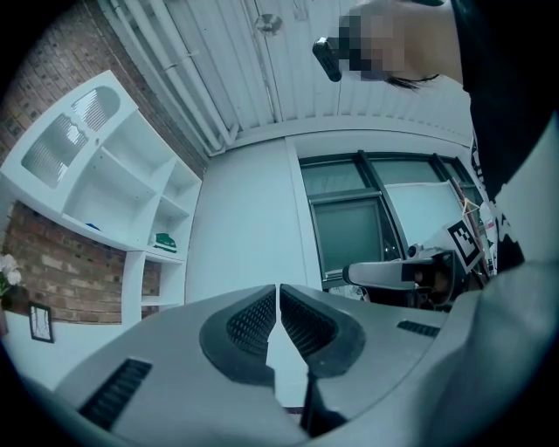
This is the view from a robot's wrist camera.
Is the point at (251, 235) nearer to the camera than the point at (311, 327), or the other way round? The point at (311, 327).
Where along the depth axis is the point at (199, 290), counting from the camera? 940 millimetres.
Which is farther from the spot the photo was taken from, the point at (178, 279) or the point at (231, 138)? The point at (231, 138).
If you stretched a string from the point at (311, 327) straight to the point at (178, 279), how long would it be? 922 millimetres.
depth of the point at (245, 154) 1507 millimetres.
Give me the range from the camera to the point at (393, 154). 1480 millimetres.
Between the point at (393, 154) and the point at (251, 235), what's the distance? 2271 millimetres.
